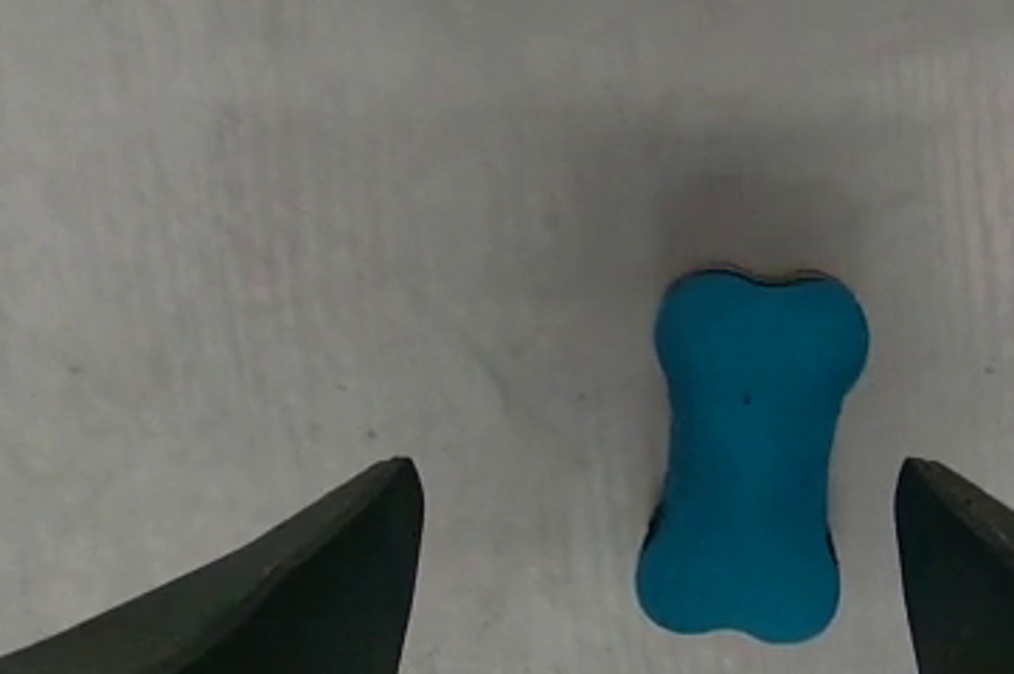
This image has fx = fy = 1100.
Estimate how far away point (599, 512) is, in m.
0.231
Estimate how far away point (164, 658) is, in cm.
8.2
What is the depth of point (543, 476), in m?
0.230
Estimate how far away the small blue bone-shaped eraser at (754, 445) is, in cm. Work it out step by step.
Real span ≈ 6.8 cm
Edges: (741, 631), (766, 278)
Span in the image = √((766 - 741)² + (631 - 278)²) = 354 px
Distance = focal length × real span / span in the image = 1100 × 6.8 / 354 = 21.1 cm
